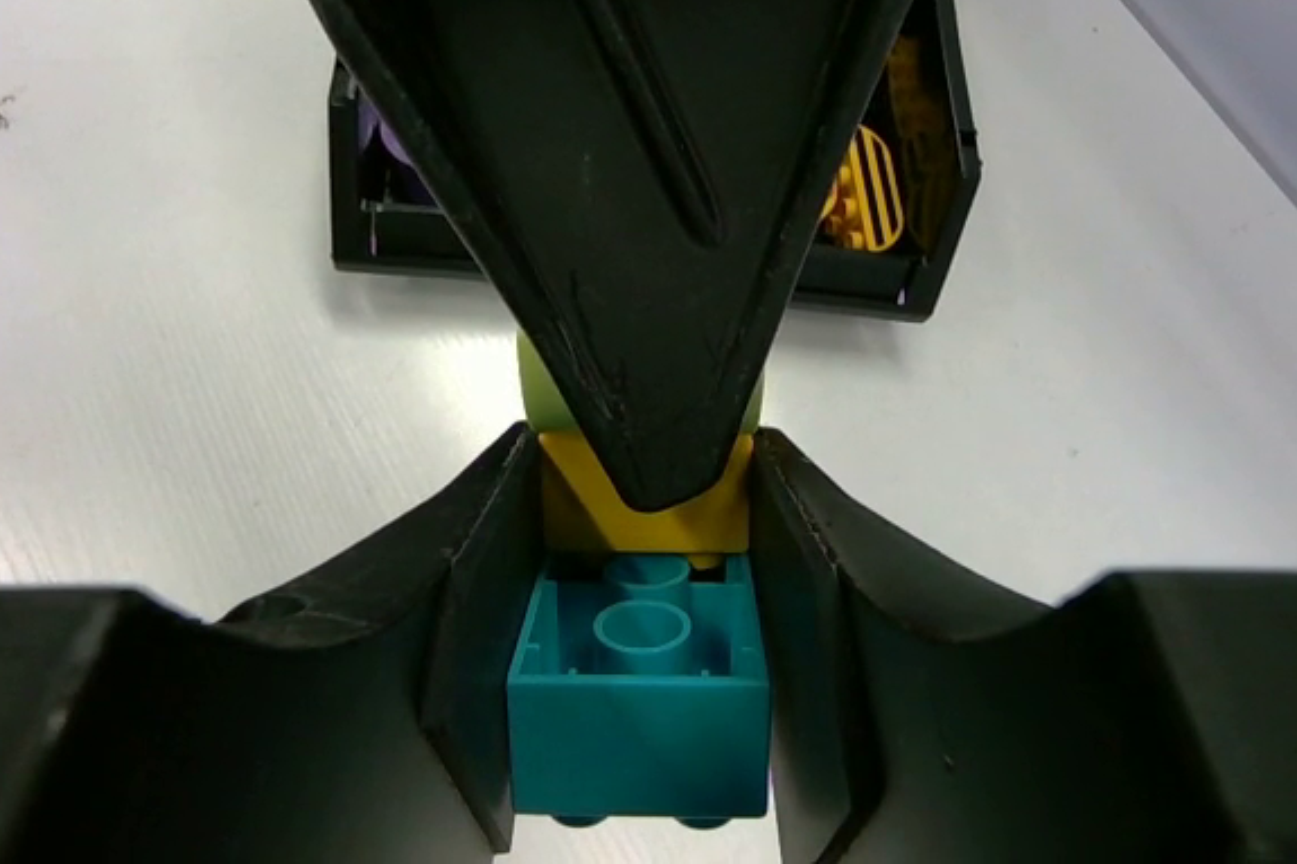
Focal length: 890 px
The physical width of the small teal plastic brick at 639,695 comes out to 3cm.
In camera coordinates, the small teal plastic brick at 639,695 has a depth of 10cm.
